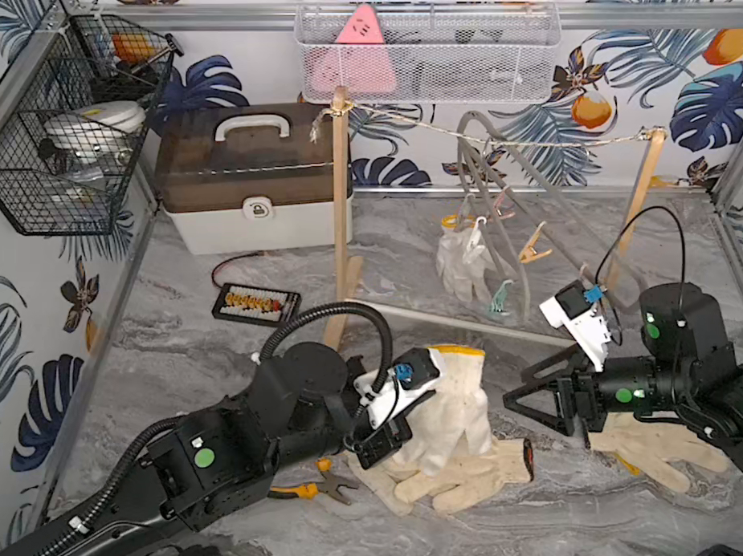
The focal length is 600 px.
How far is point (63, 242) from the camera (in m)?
0.98
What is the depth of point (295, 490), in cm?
84.9
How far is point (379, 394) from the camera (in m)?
0.55
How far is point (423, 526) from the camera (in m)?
0.84
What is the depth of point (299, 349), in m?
0.51
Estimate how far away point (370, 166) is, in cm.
124.5
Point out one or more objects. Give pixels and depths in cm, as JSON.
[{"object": "white object in basket", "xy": [97, 131], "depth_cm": 81.6}, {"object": "brown lidded storage box", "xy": [238, 176], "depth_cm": 97.3}, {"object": "black wire basket", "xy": [59, 147], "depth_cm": 83.0}]
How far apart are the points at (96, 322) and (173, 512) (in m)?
0.74
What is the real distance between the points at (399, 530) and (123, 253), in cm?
75.6
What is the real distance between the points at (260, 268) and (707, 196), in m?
0.93
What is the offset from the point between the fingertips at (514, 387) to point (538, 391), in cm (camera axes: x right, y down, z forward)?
1.4, -1.0, -6.4
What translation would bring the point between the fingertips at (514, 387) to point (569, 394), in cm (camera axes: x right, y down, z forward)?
3.9, -1.3, -9.0
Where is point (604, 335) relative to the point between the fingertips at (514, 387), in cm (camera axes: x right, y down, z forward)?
8.4, -6.7, -5.7
